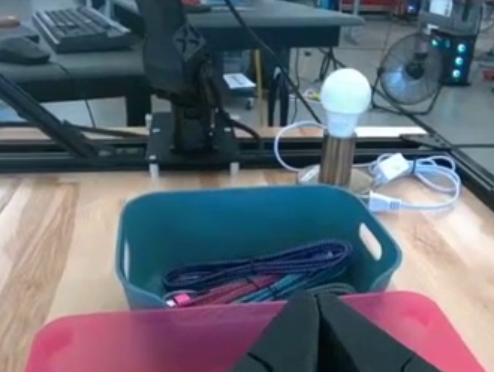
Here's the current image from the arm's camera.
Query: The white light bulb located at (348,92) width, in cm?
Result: 5.2 cm
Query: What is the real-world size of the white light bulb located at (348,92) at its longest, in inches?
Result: 2.9 in
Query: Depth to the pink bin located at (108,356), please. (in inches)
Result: 11.9 in
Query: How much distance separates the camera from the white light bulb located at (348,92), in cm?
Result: 53.8 cm
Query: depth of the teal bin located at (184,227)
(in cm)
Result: 42.2 cm
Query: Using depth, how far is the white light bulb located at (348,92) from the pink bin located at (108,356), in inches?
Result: 14.8 in
